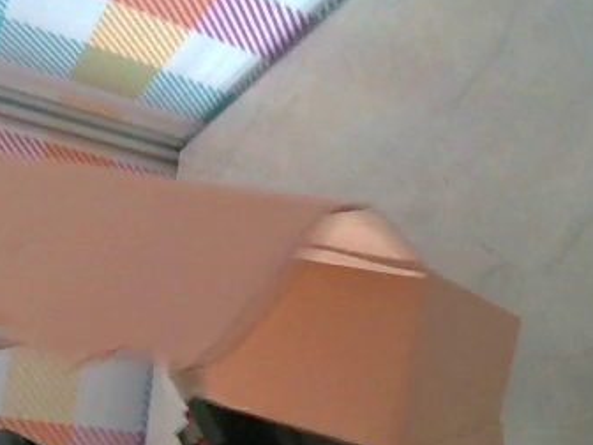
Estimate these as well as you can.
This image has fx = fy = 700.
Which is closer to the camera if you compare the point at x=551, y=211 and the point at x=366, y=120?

point at x=551, y=211

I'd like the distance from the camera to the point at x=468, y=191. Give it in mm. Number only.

422

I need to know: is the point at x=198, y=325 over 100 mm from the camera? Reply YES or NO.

NO.

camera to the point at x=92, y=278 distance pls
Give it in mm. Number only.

98

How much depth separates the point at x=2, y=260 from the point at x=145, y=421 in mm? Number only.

733

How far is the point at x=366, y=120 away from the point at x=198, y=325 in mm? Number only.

461

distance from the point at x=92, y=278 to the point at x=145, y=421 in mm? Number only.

796

